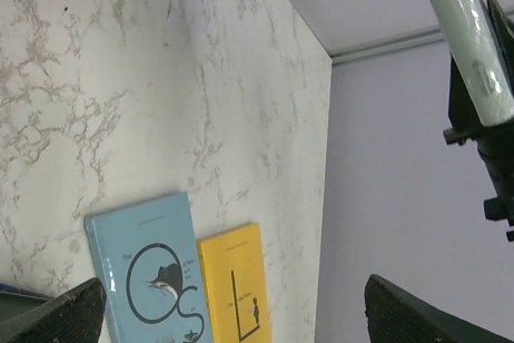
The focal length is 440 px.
### If you push the pale blue book @ (144, 244) toward the centre of the photo, on which side of it are you, right or left?
Left

### If you were aiming the camera, would you swing it left or right to put the pale blue book @ (144, 244) dead centre?
Left

